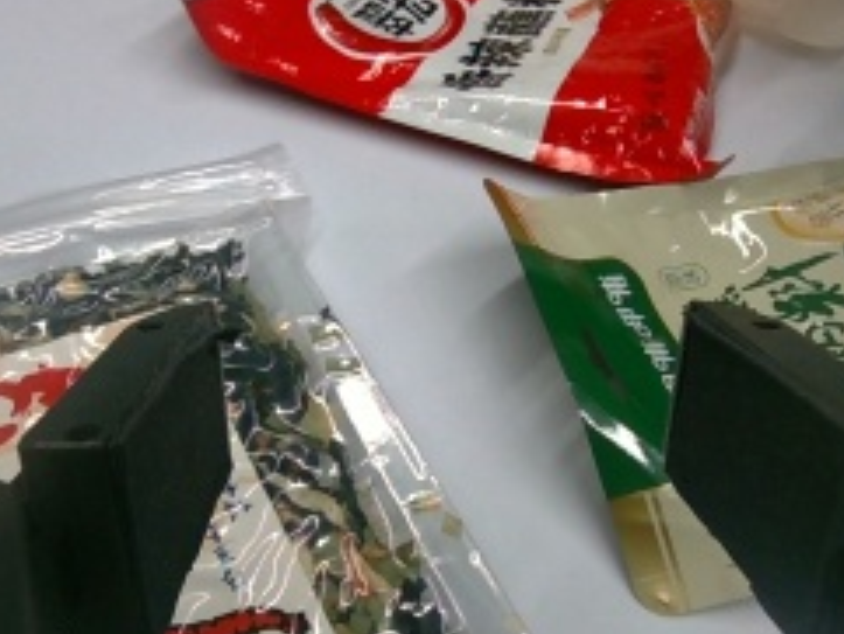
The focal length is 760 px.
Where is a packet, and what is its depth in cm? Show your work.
Location: (544, 68)
Opposite edges: (191, 15), (707, 94)
Size in the image = √((707 − 191)² + (94 − 15)²) = 522 px
Physical size ≈ 19.2 cm
Distance from the camera = focal length × physical size / size in the image = 760 × 19.2 / 522 = 28.0 cm
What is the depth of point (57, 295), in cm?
20.7
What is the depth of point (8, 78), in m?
0.286
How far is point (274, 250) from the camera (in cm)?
22.6
